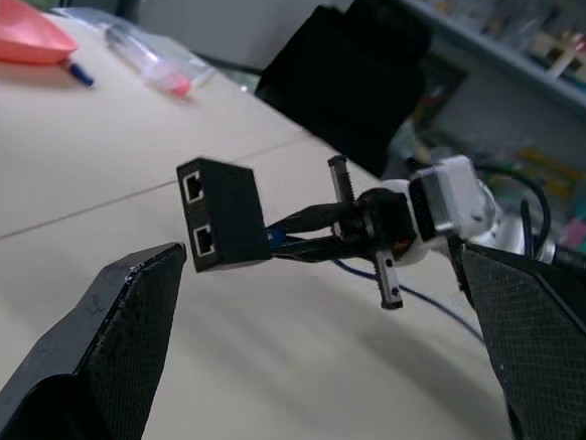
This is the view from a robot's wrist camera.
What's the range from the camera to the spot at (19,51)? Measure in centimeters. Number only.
42.1
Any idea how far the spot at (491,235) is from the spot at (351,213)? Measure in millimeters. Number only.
120
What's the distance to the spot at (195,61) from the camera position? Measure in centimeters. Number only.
74.0
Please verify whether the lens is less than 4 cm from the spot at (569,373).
nope
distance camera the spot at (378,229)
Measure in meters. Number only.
0.256
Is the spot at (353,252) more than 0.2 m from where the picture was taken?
yep
